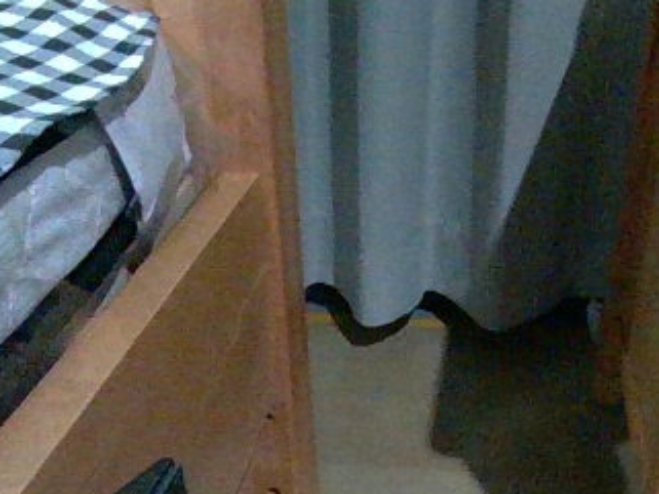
**Tell me the distance between the camera and the spot at 391,478. [cm]**
~81.1 cm.

**distance from the floor at 421,437 to the spot at 499,167 in cm?**
~31.1 cm.

**how far past the floor at 421,437 is the spot at 469,328, depth-wise
[cm]**
~20.6 cm.

